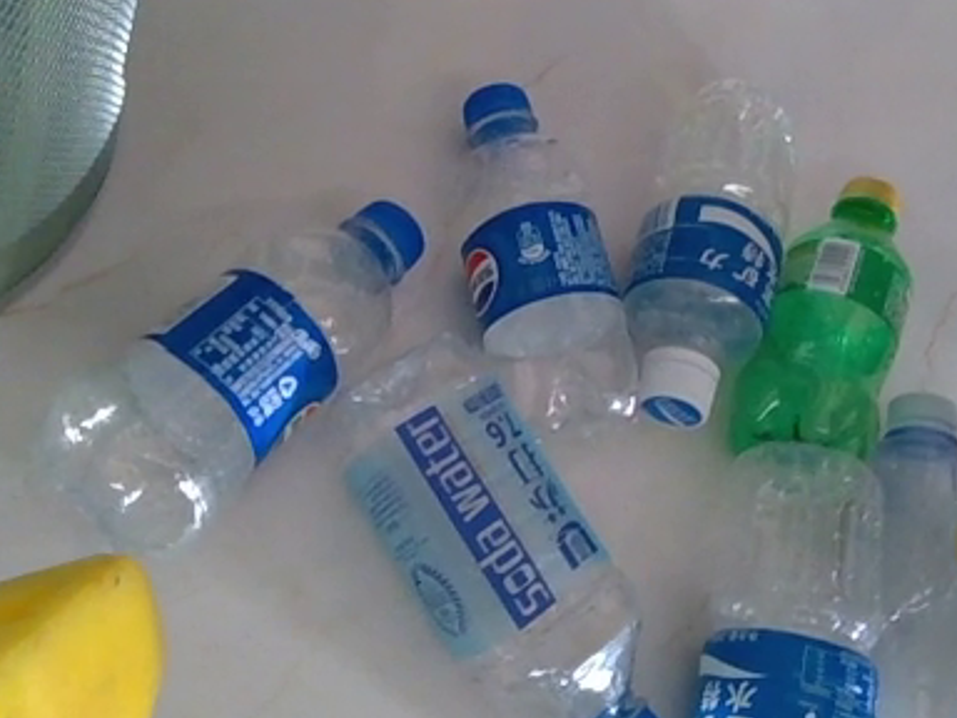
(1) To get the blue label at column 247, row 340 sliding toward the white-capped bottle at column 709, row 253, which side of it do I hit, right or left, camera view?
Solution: left
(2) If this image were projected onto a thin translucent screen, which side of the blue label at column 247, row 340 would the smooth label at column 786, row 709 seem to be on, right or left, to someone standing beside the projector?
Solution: right
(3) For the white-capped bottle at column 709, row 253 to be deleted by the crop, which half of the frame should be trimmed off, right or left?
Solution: right
